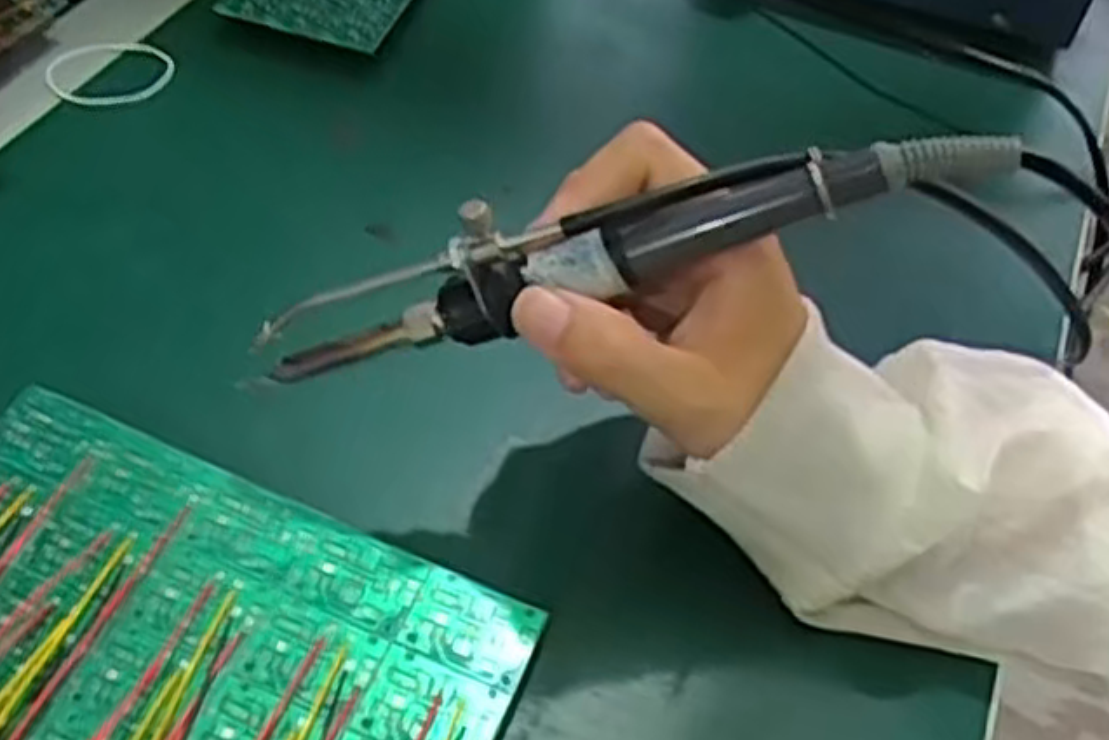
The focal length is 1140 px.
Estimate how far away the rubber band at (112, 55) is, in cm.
48.8
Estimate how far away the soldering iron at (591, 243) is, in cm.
29.5
